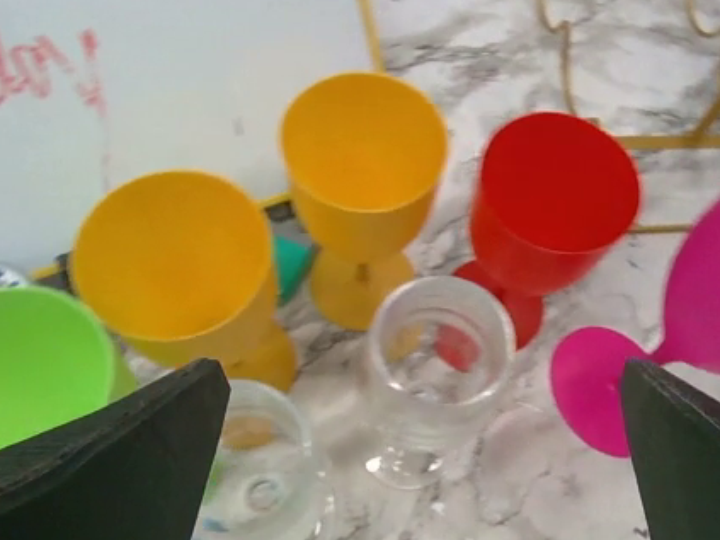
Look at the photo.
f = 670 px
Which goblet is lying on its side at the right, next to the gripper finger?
the magenta goblet
what's the side-to-side gap from the fingers to the red goblet located at (554, 196)
Tell me briefly.
Approximately 6.5 centimetres to the right.
how much further does the gripper need to advance to be level with the red goblet located at (554, 196)
Tell me briefly.
20.9 centimetres.
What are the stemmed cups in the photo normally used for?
holding drinks
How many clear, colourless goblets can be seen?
There are two clear goblets.
